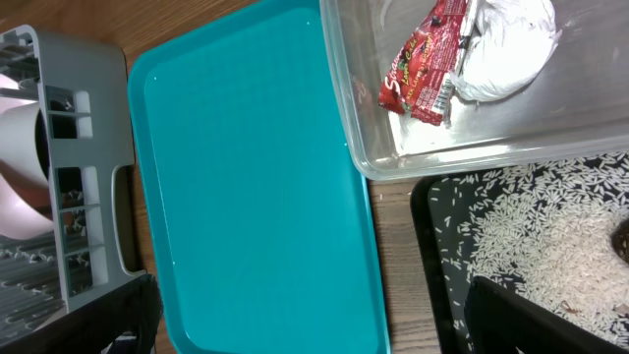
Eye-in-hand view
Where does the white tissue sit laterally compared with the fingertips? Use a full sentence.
The left/right displacement of the white tissue relative to the tool tip is 0.141 metres to the right.
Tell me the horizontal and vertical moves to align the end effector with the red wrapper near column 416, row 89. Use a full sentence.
Getting the TCP in line with the red wrapper takes 0.088 metres to the right and 0.025 metres up.
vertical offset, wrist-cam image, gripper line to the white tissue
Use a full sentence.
The tool-frame vertical offset from the gripper line to the white tissue comes out to 0.062 metres up.
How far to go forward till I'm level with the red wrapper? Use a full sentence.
To be level with the red wrapper, the gripper must still advance 0.207 metres.
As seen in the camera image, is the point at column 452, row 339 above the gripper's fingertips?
No.
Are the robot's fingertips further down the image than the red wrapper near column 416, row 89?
Yes.
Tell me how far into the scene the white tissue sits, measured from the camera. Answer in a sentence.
The camera's distance to the white tissue comes out to 0.221 metres.
